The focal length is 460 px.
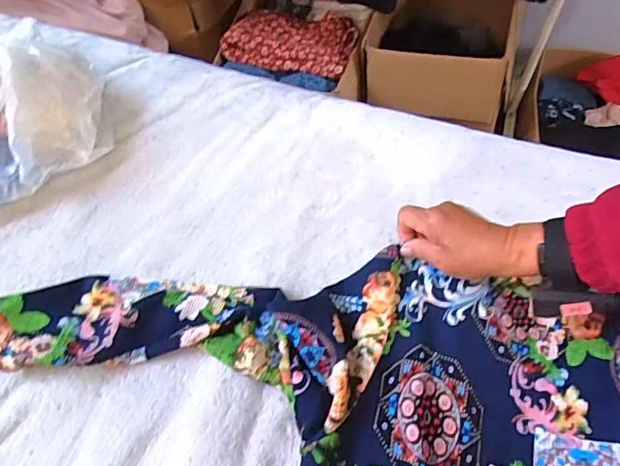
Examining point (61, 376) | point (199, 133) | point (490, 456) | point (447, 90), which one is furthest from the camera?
point (447, 90)

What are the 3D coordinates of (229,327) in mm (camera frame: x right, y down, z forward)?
(-77, 90, 462)

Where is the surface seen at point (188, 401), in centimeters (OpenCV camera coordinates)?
(-11.0, 15.3, 44.1)

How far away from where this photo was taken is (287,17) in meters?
1.094

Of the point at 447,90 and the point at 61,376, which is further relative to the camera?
the point at 447,90

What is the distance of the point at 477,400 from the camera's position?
0.426 metres

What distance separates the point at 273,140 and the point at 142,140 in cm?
16.2

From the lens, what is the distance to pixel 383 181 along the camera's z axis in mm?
558

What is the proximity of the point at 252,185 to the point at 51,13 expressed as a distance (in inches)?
27.78

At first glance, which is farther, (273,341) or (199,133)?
(199,133)

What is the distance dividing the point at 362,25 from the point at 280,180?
0.736 meters

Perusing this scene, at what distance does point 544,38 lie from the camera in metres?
1.010

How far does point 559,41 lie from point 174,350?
1.251 m

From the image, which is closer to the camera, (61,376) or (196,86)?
(61,376)

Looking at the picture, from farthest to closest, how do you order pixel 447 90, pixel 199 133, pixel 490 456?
pixel 447 90, pixel 199 133, pixel 490 456

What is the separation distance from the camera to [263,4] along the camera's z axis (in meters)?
1.141

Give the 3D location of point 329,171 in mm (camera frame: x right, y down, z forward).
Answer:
(24, -76, 568)

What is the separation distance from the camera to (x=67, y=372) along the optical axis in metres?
0.459

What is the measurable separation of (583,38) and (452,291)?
108.4 cm

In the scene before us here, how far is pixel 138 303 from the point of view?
1.528 feet

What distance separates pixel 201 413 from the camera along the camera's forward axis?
431mm

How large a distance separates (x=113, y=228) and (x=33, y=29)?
0.289 meters

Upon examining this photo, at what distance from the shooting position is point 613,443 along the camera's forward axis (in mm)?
391
